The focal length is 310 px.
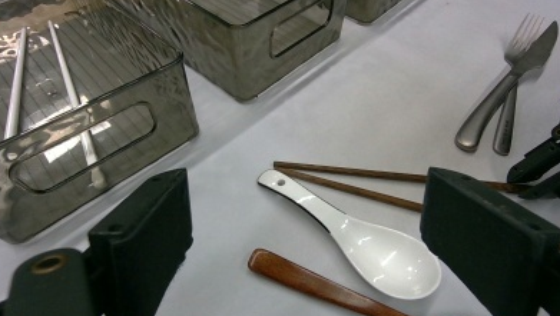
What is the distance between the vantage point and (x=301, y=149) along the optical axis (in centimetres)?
25.5

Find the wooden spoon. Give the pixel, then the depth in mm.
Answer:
(351, 298), 182 mm

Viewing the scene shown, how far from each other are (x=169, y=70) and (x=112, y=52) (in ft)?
0.546

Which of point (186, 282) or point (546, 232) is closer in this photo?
point (546, 232)

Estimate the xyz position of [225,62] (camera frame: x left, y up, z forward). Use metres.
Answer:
(0.045, 0.079, 0.257)

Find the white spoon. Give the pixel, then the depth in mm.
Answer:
[368, 245], 198 mm

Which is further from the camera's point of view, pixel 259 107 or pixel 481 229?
pixel 259 107

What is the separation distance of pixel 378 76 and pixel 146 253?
0.957 ft

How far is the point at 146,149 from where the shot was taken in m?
0.228

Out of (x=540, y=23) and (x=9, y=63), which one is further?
(x=540, y=23)

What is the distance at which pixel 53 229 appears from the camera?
0.209m

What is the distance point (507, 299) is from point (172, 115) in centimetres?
21.2

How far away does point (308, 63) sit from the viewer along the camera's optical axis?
1.043 feet

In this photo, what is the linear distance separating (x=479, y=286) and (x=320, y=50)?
11.39 inches

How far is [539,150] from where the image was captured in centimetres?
21.8

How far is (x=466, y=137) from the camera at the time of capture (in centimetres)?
26.0

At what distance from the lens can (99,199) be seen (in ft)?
0.731

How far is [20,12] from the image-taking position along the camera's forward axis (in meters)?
0.336

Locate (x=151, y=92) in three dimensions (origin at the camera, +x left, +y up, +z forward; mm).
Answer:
(82, 42, 199)
